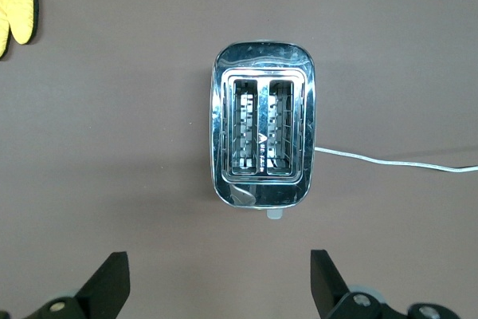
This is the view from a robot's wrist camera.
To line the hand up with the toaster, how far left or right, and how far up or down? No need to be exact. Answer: Right 2 in, then up 2 in
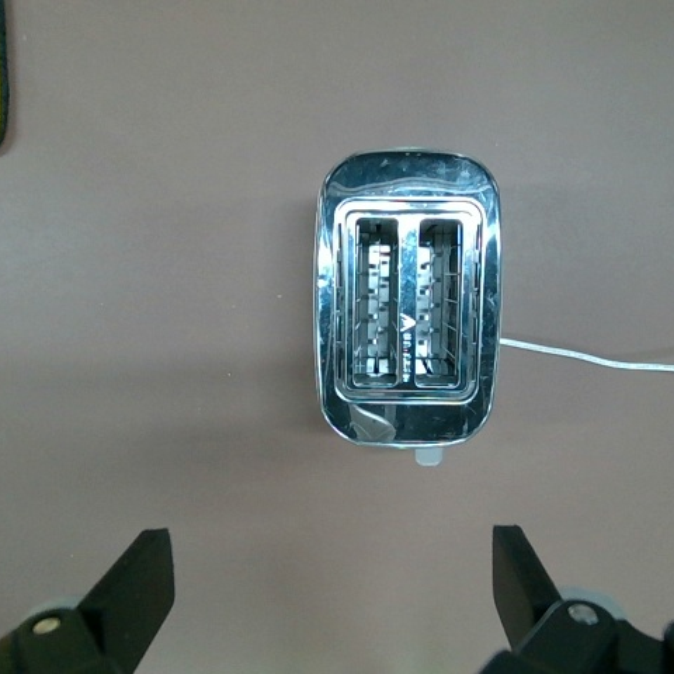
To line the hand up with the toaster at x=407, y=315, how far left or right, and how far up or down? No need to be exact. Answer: Right 2 in, then up 2 in
